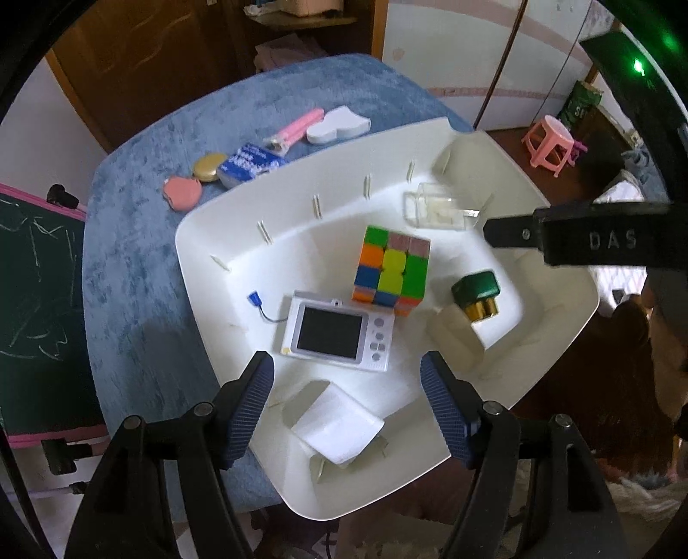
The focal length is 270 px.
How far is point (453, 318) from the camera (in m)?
0.20
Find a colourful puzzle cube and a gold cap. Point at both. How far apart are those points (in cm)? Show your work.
Colourful puzzle cube: at (392, 262), depth: about 19.4 cm
Gold cap: at (206, 165), depth: about 27.3 cm
Offset across the image: about 24.7 cm
Depth offset = 27.3 - 19.4 = 7.9 cm
Distance = sqrt(offset across the image^2 + depth offset^2) = sqrt(24.7^2 + 7.9^2) = 25.9 cm
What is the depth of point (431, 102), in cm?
34.7
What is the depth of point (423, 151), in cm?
24.7
